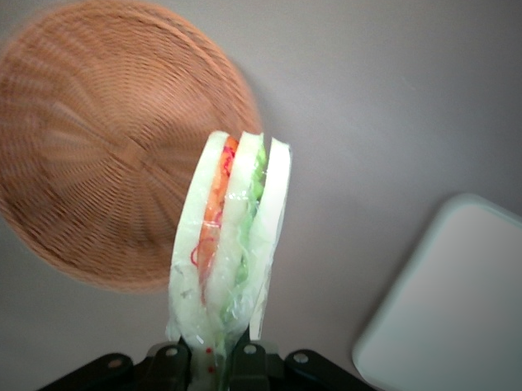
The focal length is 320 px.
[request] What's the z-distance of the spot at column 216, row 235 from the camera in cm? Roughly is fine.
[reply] roughly 13 cm
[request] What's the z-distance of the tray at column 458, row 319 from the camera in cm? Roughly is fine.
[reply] roughly 40 cm
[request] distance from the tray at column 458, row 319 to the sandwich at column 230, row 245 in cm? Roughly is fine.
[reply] roughly 39 cm
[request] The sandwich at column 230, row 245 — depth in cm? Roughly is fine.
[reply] roughly 13 cm
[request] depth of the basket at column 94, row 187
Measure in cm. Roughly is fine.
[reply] roughly 37 cm
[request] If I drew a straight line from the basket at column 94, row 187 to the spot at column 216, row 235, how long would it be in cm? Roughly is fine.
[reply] roughly 30 cm
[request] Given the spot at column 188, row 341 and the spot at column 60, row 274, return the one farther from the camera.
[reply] the spot at column 60, row 274
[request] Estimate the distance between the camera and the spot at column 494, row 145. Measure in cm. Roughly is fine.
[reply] roughly 36 cm
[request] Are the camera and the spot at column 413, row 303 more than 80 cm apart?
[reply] no
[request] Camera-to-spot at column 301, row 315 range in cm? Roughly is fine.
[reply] roughly 41 cm
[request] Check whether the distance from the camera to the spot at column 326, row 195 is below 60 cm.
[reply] yes
